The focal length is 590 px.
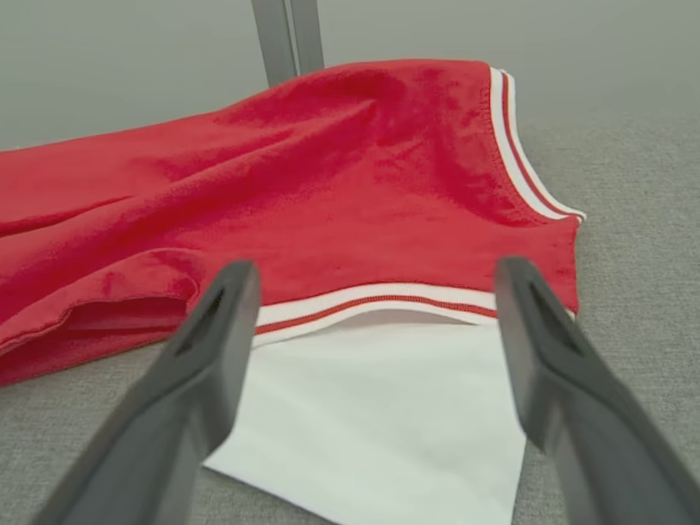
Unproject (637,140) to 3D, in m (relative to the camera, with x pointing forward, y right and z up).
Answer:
(0.401, 0.200, 0.085)

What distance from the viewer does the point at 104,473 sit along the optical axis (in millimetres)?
69

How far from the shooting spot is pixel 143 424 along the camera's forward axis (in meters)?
0.076

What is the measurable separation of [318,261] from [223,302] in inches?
6.91

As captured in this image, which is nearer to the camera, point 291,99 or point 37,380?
point 37,380

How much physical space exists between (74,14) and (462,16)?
1.543 feet

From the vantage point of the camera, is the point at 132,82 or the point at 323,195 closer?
the point at 323,195

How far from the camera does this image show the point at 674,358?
0.249m

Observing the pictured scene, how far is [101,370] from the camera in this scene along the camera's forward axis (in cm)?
26.8

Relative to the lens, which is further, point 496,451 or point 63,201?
point 63,201

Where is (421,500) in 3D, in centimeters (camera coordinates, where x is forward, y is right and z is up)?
(20.7, 2.5, -8.2)

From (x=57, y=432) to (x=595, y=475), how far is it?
235 millimetres

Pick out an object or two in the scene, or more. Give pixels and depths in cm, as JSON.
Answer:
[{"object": "sleeve", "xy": [377, 434], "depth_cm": 22.4}]

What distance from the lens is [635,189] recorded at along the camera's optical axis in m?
0.347

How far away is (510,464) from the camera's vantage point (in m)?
0.213

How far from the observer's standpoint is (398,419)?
22.6cm

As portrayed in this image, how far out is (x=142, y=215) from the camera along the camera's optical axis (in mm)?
310

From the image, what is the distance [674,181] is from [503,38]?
38.9 cm
